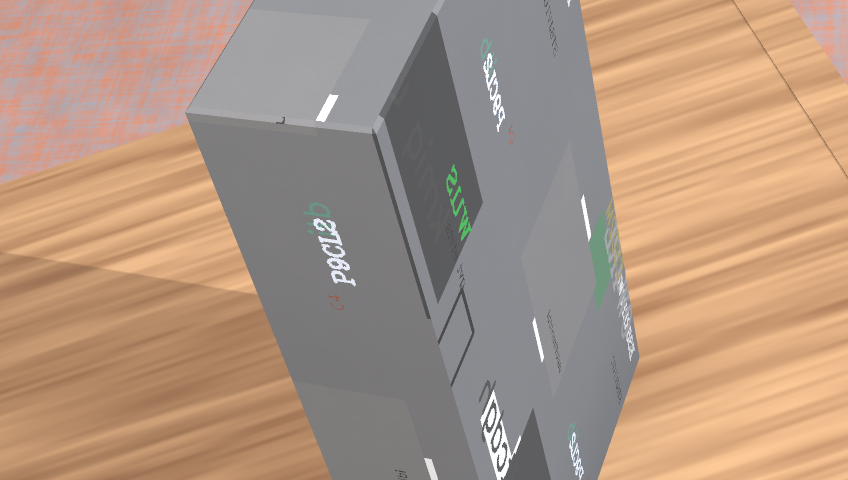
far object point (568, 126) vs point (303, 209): point (568, 126)
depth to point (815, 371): 454 millimetres
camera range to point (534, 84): 358 millimetres
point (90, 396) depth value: 497 millimetres
